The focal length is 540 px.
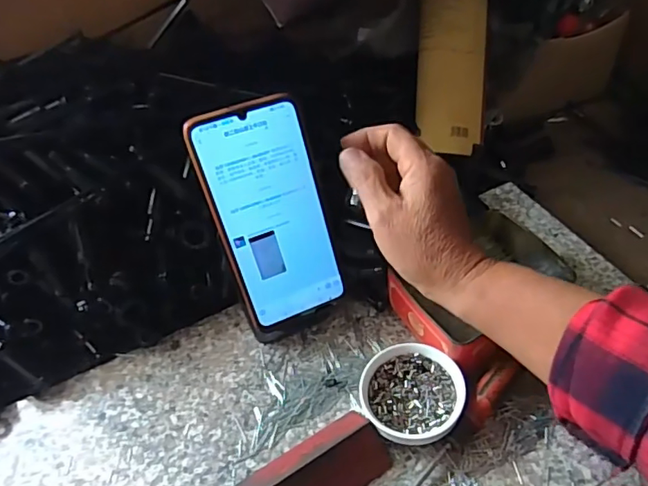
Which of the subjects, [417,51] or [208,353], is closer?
[208,353]

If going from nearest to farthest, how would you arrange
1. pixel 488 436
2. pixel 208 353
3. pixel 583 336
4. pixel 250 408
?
1. pixel 583 336
2. pixel 488 436
3. pixel 250 408
4. pixel 208 353

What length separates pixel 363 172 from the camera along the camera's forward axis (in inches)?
13.66

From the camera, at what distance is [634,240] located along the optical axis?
1.677 feet

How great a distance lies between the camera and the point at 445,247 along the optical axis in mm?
319

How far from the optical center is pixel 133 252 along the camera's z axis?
44.5 centimetres

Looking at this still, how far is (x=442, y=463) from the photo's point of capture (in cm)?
34.8

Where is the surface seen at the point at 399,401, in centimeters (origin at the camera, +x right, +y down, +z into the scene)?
(5.5, 11.4, 37.2)

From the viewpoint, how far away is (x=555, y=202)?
55.6cm

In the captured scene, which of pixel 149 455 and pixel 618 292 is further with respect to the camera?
pixel 149 455

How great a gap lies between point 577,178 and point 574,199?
3.4cm

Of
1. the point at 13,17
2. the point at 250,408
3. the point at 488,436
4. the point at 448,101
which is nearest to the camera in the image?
the point at 488,436

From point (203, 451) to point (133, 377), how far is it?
0.091m

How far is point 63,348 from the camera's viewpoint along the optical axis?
43.7 cm

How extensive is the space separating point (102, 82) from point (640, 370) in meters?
0.454

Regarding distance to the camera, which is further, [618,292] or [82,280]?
[82,280]

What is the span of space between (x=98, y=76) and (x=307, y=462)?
14.09 inches

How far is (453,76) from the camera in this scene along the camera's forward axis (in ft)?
1.861

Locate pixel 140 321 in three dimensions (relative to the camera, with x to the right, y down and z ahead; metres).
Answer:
(-0.143, 0.064, 0.444)

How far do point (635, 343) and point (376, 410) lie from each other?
176 millimetres

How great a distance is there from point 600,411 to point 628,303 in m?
0.060

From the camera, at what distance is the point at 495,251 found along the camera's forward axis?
0.473 m

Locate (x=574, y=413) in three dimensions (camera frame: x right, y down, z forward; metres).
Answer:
(0.144, 0.098, 0.287)
